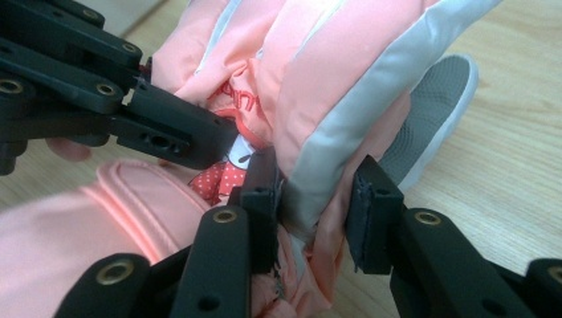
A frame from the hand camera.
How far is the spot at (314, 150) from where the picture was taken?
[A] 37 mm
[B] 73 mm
B
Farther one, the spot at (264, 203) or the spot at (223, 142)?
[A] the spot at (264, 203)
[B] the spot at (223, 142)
B
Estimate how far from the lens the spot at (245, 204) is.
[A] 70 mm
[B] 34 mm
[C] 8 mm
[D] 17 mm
A
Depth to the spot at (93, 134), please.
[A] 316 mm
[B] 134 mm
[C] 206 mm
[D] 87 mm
D
